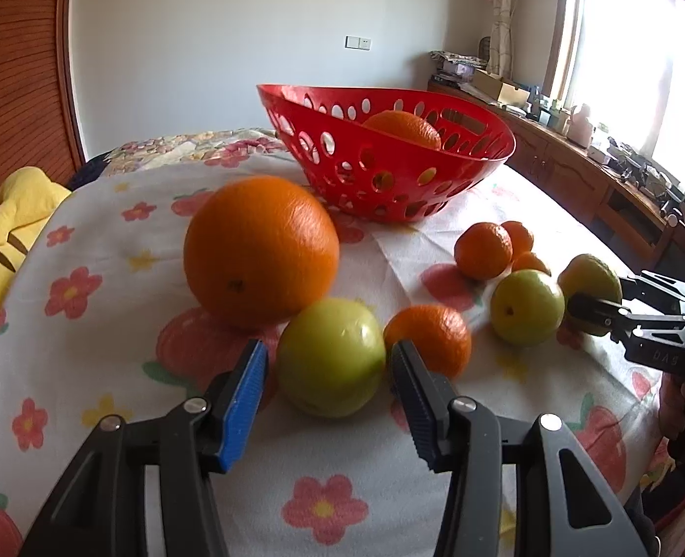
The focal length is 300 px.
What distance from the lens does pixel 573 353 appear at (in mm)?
176

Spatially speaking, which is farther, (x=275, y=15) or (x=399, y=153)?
(x=275, y=15)

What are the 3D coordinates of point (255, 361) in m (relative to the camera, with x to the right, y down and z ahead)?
(-0.031, 0.030, 0.103)

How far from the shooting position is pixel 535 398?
0.150m

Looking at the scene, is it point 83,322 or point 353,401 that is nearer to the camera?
point 353,401

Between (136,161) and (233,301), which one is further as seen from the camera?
(136,161)

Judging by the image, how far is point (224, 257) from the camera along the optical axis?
119 millimetres

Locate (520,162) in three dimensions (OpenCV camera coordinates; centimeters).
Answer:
(94.1, -59.8, 130.8)

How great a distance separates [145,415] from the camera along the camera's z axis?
11.7 centimetres

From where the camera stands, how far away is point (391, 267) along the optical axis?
8.69 inches

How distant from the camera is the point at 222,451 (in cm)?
6.3

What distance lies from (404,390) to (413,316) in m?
0.045

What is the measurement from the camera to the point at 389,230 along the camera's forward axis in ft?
0.836

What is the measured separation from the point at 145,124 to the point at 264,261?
6.990 ft

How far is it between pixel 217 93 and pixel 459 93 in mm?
1572

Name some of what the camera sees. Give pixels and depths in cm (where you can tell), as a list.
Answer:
- large orange (261,252): 12.0 cm
- yellow plush toy (5,247)
- small green apple (330,356): 11.2 cm
- mandarin (428,341): 12.9 cm

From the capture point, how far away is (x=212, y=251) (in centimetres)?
12.0

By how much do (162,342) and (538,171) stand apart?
63.37 inches
